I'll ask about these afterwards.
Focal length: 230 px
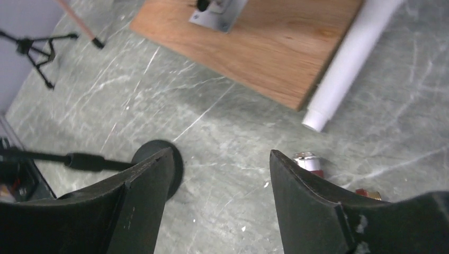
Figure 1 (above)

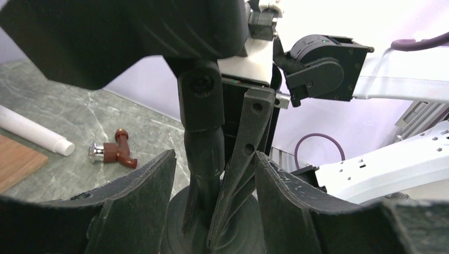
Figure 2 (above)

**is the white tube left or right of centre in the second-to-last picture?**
right

